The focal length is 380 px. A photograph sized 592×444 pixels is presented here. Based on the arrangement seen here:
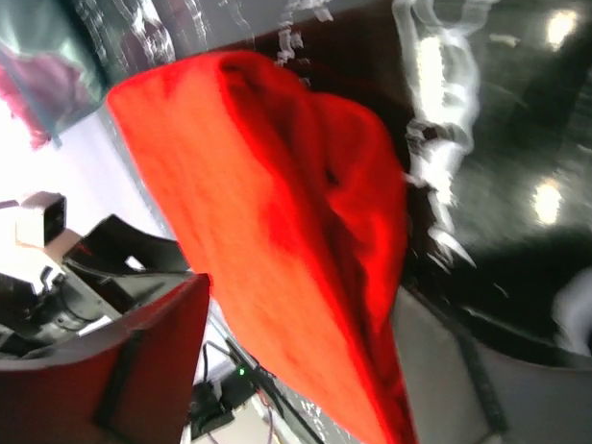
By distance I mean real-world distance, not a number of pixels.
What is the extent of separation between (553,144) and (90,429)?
104mm

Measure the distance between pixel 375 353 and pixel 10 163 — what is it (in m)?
0.764

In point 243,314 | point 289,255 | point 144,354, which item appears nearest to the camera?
point 144,354

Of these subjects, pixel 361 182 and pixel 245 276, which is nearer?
pixel 361 182

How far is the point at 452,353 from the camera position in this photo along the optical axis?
8.6 centimetres

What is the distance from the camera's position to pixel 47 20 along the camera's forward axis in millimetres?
358

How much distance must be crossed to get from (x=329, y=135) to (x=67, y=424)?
92 mm

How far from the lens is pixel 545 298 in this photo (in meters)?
0.095

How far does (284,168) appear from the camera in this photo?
11.3 cm

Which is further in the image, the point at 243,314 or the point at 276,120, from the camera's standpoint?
the point at 243,314

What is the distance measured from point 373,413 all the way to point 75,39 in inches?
16.75

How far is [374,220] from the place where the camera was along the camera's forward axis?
0.375ft

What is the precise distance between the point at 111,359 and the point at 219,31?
14.1cm

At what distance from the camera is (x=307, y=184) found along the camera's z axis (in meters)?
0.116

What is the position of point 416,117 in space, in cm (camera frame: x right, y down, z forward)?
(3.2, -2.8, 10.0)

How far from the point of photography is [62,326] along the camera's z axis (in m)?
0.390

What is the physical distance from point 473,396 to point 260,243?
0.098m

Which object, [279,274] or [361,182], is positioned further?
[279,274]

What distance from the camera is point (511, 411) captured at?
0.061 metres

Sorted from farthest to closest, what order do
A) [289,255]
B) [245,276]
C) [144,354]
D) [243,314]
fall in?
[243,314] → [245,276] → [289,255] → [144,354]

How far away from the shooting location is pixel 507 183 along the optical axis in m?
0.088

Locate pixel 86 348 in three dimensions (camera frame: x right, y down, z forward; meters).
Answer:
(-0.042, 0.025, 0.075)

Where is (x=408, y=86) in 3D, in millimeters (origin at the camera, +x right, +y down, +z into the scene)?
(29, -35, 97)
